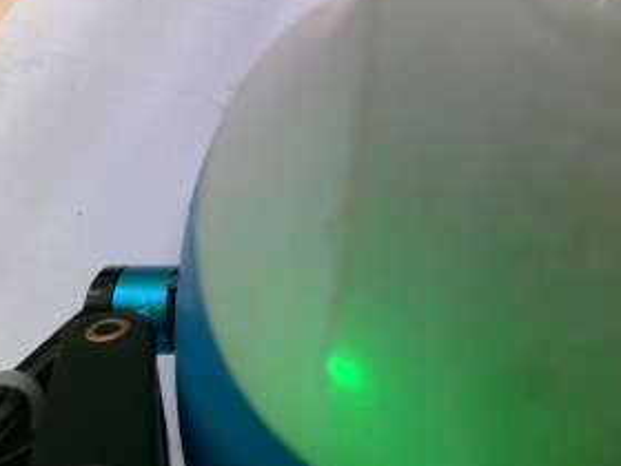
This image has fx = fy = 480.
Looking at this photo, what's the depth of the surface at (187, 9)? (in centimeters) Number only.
35.1
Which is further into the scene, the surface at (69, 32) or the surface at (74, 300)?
surface at (69, 32)
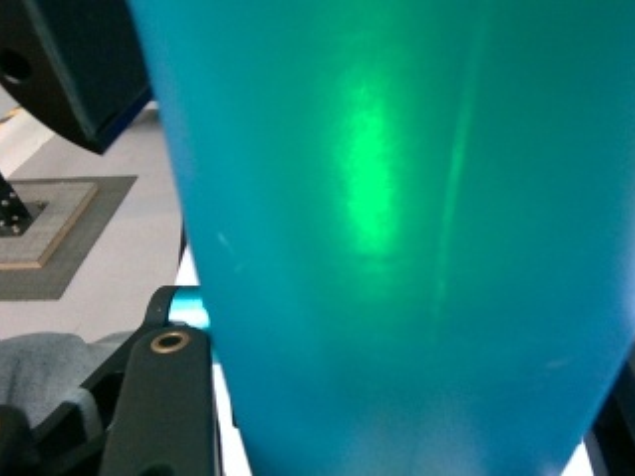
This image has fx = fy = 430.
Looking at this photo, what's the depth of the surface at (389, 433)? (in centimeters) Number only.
6.3
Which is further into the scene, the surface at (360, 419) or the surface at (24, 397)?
surface at (24, 397)
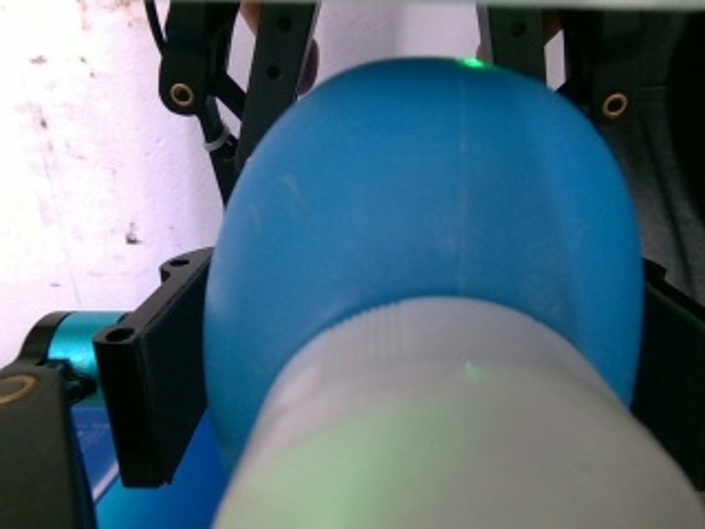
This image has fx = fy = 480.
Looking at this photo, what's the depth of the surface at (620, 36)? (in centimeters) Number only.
9.7
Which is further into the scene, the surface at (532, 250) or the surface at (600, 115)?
surface at (600, 115)
